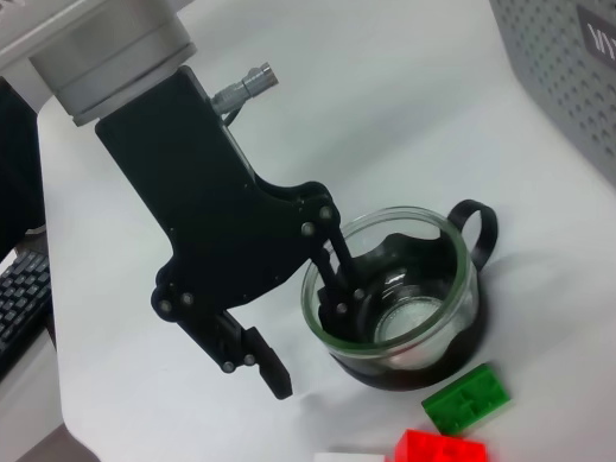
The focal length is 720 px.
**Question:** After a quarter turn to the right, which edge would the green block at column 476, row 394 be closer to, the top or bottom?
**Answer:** Bottom

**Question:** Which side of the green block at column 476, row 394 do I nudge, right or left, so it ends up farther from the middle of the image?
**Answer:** Left

